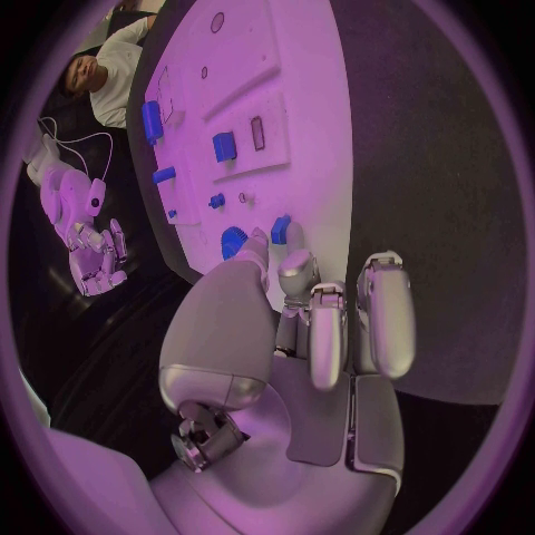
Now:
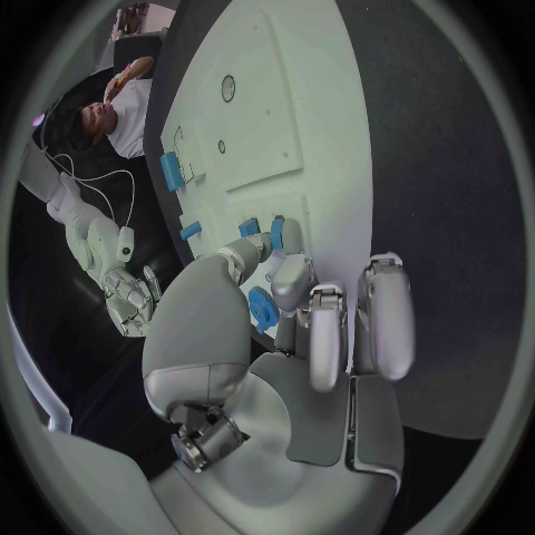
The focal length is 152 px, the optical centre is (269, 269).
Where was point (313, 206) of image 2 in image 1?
[292, 103]
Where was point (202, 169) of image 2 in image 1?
[182, 107]
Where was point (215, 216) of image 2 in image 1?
[191, 155]
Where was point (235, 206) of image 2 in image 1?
[212, 129]
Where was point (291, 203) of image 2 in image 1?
[269, 102]
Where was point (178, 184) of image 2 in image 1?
[157, 132]
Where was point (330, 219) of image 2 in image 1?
[309, 111]
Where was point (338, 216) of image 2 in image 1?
[317, 107]
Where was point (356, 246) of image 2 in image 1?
[339, 136]
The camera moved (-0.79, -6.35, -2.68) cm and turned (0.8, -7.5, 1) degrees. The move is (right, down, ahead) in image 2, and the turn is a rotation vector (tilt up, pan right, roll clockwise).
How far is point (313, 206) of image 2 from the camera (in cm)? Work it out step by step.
Same point in image 1: (292, 103)
Lens distortion: too large to triangulate
Depth by eye ≈ 11.8 cm
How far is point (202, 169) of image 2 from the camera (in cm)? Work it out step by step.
Same point in image 1: (182, 107)
Lens distortion: too large to triangulate
Depth by eye ≈ 18.7 cm
